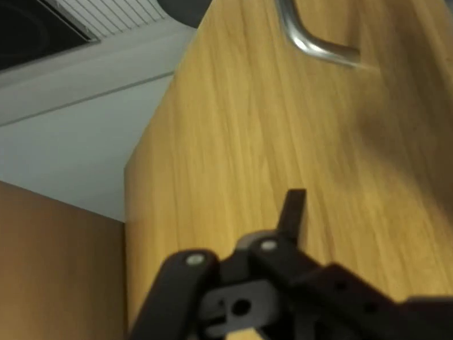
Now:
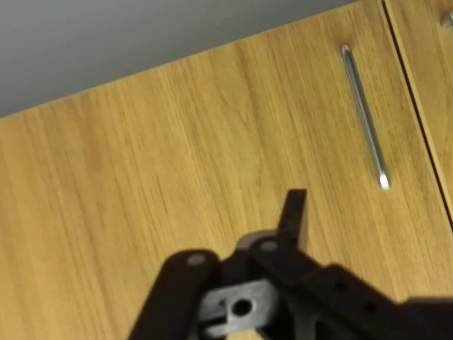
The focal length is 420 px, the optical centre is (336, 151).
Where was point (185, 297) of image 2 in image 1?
on the gripper
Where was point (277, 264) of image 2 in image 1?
on the gripper
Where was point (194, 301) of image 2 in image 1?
on the gripper
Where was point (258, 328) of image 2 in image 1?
on the gripper
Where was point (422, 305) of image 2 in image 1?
on the gripper
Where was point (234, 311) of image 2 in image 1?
on the gripper
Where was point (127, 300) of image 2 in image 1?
hidden
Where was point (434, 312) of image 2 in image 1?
on the gripper
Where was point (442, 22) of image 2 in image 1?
out of view
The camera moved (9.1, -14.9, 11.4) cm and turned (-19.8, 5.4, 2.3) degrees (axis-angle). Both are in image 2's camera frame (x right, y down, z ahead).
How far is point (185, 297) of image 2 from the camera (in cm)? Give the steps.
Same point in image 1: it moves with the camera, so can't triangulate
Depth ≈ 9.5 cm
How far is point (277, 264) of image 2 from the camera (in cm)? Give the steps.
Same point in image 1: it moves with the camera, so can't triangulate
Depth ≈ 10.7 cm
